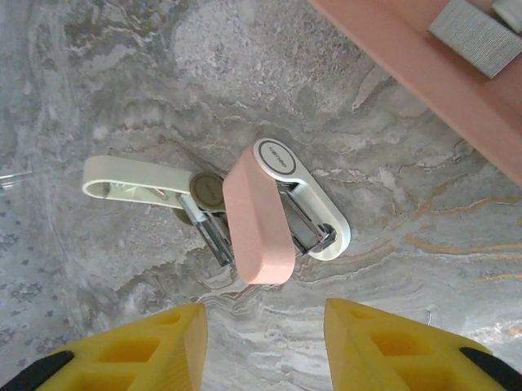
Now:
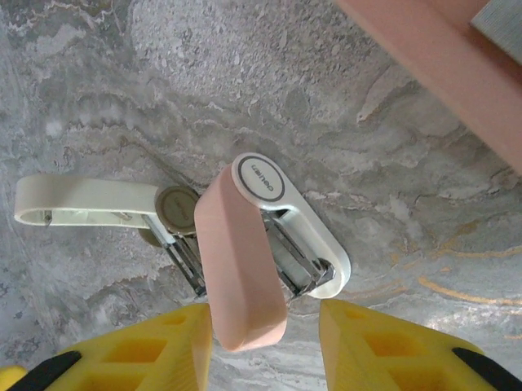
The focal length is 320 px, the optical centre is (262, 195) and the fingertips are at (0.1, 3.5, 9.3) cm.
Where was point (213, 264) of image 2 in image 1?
[238, 224]
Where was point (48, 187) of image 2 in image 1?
[109, 164]
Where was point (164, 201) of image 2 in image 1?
[196, 184]
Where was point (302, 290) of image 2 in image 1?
[310, 250]
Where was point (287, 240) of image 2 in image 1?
[297, 207]
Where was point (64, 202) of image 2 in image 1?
[119, 177]
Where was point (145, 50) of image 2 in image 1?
[185, 62]
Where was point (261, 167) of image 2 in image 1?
[277, 149]
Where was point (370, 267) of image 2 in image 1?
[366, 231]
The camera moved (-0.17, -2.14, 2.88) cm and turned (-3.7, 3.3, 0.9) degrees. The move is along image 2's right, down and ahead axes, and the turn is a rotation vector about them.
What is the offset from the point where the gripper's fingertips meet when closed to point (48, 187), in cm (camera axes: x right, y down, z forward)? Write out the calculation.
In image 1: (109, 164)
Lens distortion: small
With the camera's turn undone = (109, 164) rotated by (3.7, -3.3, -0.9) degrees = (84, 144)
Parallax in y = 144 − 187 = -43 px
Pixels from centre = 144 − 195 = -51 px
Depth = (focal length × move down − pixels from centre × move ahead) / parallax = (320 × (-2.14) − (-51) × 2.88) / (-43) = (-684.8 − (-146.88)) / (-43) = -537.92 / (-43) = 12.5 cm
Right of the camera = (x − centre x) × depth / focal length = (48 − 262) × 12.5 / 320 = -8.4 cm
Down from the camera = (y − centre y) × depth / focal length = (187 − 195) × 12.5 / 320 = -0.3 cm
Offset = (right, down, depth) − fingertips = (-8.4, -0.3, 12.5) − (0.1, 3.5, 9.3) = (-8.5, -3.8, 3.2) cm
Between the fingers? no
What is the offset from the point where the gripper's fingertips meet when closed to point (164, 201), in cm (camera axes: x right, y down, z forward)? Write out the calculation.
In image 1: (196, 184)
Lens distortion: small
With the camera's turn undone = (196, 184) rotated by (3.7, -3.3, -0.9) degrees = (176, 164)
Parallax in y = 164 − 201 = -37 px
Pixels from centre = 164 − 195 = -31 px
Depth = (focal length × move down − pixels from centre × move ahead) / parallax = (320 × (-2.14) − (-31) × 2.88) / (-37) = (-684.8 − (-89.28)) / (-37) = -595.52 / (-37) = 16.1 cm
Right of the camera = (x − centre x) × depth / focal length = (164 − 262) × 16.1 / 320 = -4.9 cm
Down from the camera = (y − centre y) × depth / focal length = (201 − 195) × 16.1 / 320 = 0.3 cm
Offset = (right, down, depth) − fingertips = (-4.9, 0.3, 16.1) − (0.1, 3.5, 9.3) = (-5.0, -3.2, 6.8) cm
Between the fingers? no
